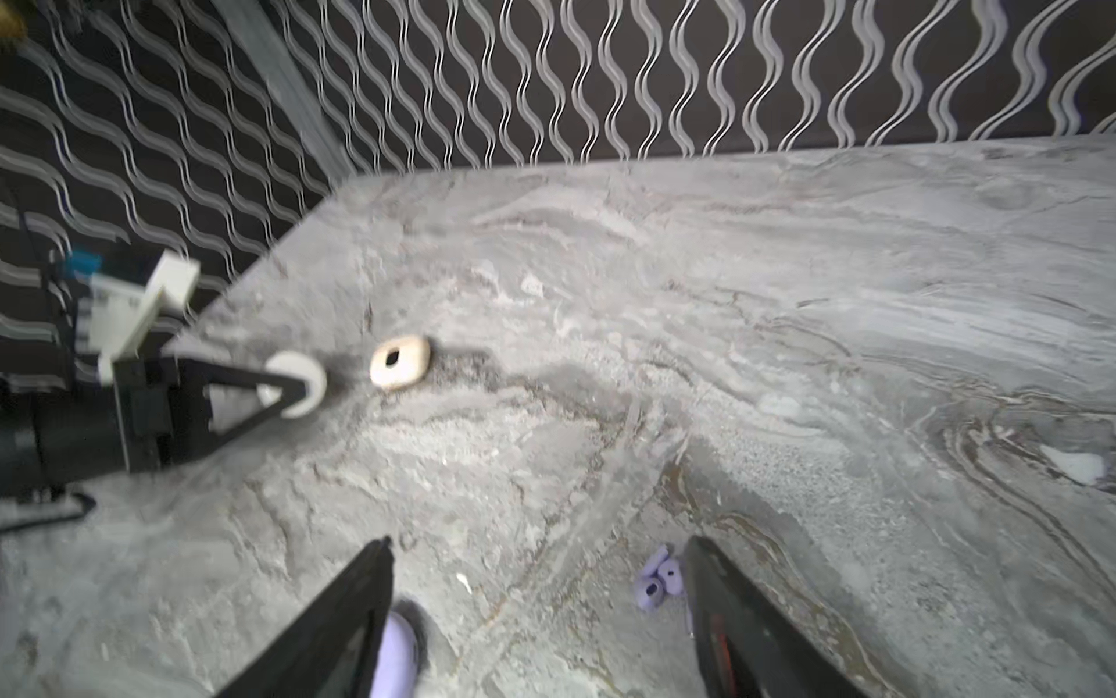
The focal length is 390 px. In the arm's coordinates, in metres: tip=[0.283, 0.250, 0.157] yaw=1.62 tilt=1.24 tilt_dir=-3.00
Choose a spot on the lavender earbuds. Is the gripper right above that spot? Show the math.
Lavender earbuds: pixel (651, 589)
Where the gripper would land: (609, 650)
Gap right in the picture ≈ 0.026 m
Gap up in the picture ≈ 0.024 m
Picture right, in the arm's axes = (cos(yaw), sin(yaw)) = (cos(1.62), sin(1.62)) = (-0.049, 0.999)
Picture up, in the arm's axes = (-sin(yaw), cos(yaw)) = (-0.999, -0.049)
Move = gap right × picture right + gap up × picture up = 0.026 × (-0.049, 0.999) + 0.024 × (-0.999, -0.049) = (-0.025, 0.025) m
Target = tip + move = (0.283, 0.250) + (-0.025, 0.025) = (0.258, 0.275) m
Length of the move = √((-0.025)² + 0.025²) = 0.035 m
Lined up (within 0.02 m)? 0.035 ≥ 0.02, so no
